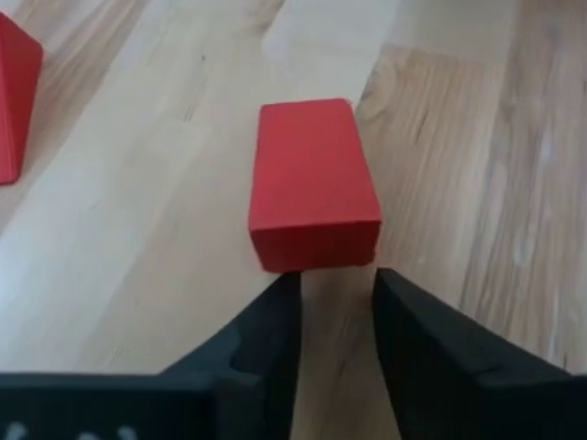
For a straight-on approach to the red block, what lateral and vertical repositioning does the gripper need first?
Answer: 0.006 m to the left, 0.031 m up
